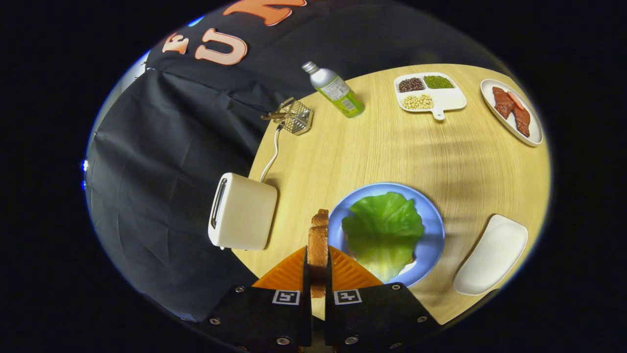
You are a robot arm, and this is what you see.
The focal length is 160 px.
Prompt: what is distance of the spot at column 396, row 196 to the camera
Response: 0.231 meters

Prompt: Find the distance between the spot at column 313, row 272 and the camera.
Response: 0.100 meters

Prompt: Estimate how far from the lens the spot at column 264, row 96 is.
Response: 0.864 meters

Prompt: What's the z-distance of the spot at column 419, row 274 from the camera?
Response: 0.162 meters

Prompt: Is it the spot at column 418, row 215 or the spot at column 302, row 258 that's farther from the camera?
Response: the spot at column 418, row 215

